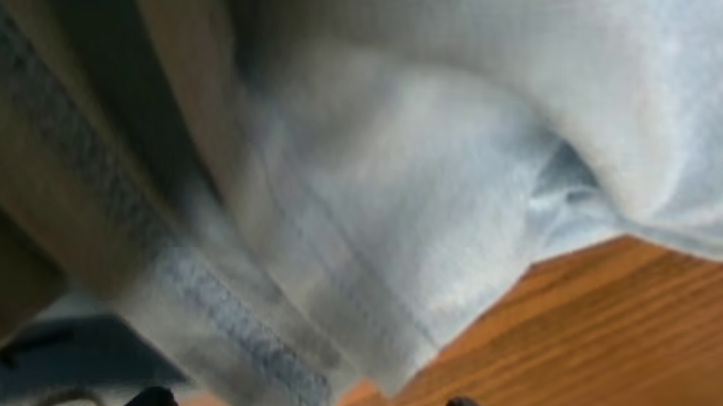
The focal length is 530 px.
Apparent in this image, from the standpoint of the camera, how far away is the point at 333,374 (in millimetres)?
102

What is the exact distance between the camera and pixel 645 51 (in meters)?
0.081

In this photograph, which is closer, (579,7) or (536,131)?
(579,7)

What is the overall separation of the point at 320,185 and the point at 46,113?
0.138 feet

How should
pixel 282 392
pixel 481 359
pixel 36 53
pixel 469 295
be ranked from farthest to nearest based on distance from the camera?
1. pixel 481 359
2. pixel 469 295
3. pixel 282 392
4. pixel 36 53

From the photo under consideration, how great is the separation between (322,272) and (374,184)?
0.72 inches

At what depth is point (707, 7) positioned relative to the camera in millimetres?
82

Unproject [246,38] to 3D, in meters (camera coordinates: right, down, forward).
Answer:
(-0.016, -0.022, 0.072)

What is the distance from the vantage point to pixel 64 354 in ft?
0.310

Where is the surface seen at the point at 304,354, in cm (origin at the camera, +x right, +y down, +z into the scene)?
(-1.1, 2.8, 9.7)

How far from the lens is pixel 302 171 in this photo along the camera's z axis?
0.086 meters

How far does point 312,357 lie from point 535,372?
0.361ft

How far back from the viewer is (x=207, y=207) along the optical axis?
7.8 centimetres

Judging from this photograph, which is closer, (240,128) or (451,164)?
(240,128)

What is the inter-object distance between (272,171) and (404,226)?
0.100ft

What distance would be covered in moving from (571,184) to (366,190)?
0.048 m

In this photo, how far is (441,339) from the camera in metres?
0.117

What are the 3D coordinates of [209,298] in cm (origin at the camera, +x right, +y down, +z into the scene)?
(-2.5, 1.6, 8.4)

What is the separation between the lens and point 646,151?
0.311 ft

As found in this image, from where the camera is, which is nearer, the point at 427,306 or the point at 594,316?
the point at 427,306

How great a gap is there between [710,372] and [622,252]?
109 mm

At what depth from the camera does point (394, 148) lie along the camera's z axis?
0.091m

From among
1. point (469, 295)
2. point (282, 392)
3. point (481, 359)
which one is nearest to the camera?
point (282, 392)
